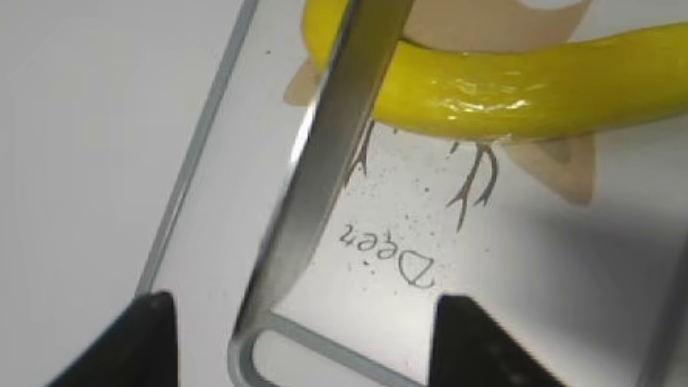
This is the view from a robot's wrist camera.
the banana lateral offset from jaws	right 12.8 centimetres
the banana camera range	27.5 centimetres
